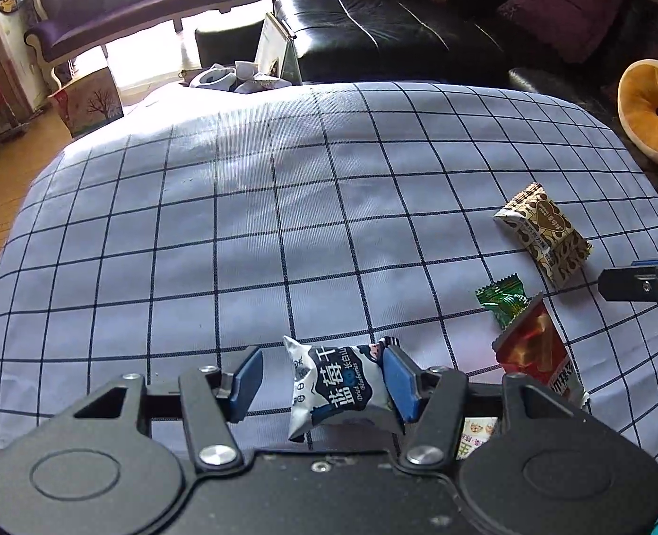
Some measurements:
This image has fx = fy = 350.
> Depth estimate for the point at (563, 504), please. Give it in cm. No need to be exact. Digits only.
4
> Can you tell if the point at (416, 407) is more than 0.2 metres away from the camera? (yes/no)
No
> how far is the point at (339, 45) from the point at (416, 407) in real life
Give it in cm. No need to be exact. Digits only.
109
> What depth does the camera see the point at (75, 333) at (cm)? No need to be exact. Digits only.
17
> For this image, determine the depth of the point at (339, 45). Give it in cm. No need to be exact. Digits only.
92
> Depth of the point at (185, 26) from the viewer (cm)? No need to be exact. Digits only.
207
